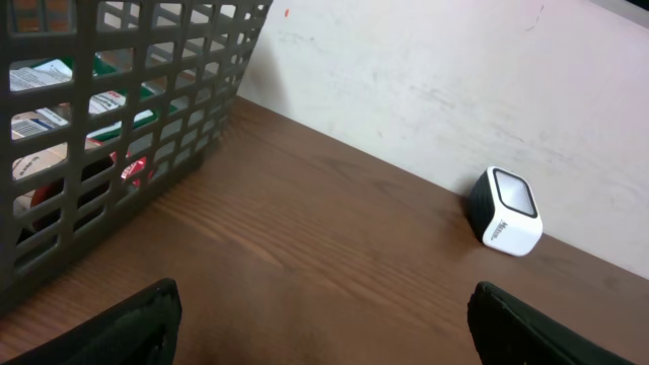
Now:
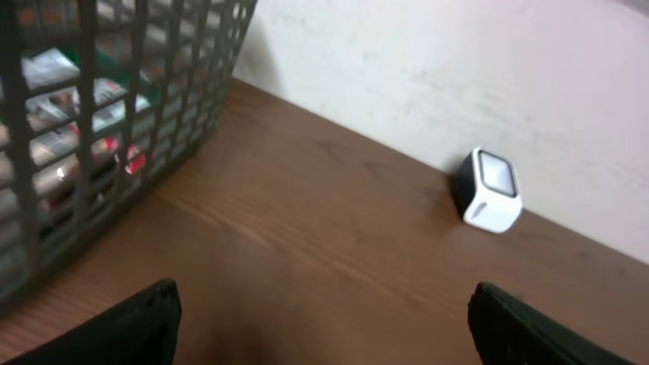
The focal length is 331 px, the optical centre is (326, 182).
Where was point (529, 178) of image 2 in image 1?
[546, 201]
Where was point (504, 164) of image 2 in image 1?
[521, 184]
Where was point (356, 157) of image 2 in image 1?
[366, 176]
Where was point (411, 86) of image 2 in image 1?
[421, 104]
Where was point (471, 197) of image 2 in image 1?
[489, 216]
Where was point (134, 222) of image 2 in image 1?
[129, 235]
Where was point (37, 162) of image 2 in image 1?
[19, 145]
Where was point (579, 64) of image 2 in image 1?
[593, 80]
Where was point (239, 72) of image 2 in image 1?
[245, 90]
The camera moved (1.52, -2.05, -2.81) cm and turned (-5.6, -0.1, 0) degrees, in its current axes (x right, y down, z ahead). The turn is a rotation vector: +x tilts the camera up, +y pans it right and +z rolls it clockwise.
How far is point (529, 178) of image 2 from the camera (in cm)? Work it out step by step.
In image 1: (546, 201)
Lens distortion: small
Corrected for the turn = (546, 201) rotated by (5.6, 0.1, 0) degrees = (547, 169)
Shift in x = 547 - 529 = 18 px
Pixels from centre = 547 - 326 = 221 px
Depth = (focal length × move right - pixels from centre × move ahead) / shift = (331 × 1.52 - 221 × (-2.81)) / 18 = (503.12 - (-621.01)) / 18 = 1124.13 / 18 = 62.5 cm
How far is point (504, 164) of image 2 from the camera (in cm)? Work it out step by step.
In image 1: (521, 184)
Lens distortion: small
Corrected for the turn = (521, 184) rotated by (5.6, 0.1, 0) degrees = (523, 152)
Shift in x = 523 - 504 = 19 px
Pixels from centre = 523 - 326 = 197 px
Depth = (focal length × move right - pixels from centre × move ahead) / shift = (331 × 1.52 - 197 × (-2.81)) / 19 = (503.12 - (-553.57)) / 19 = 1056.69 / 19 = 55.6 cm
